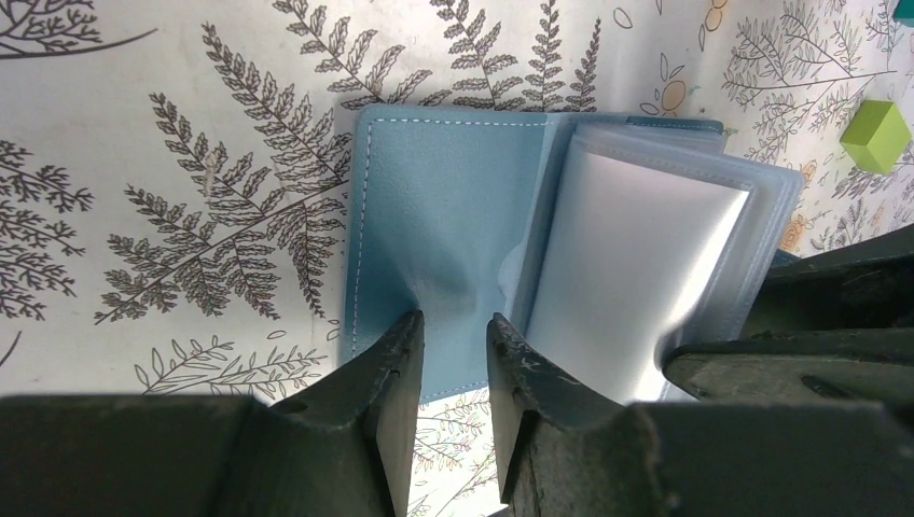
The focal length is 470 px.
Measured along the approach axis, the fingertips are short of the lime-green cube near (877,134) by 12.9 centimetres.
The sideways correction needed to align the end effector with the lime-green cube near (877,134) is 22.5 centimetres right.
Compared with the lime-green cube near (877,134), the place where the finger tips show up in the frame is lower.
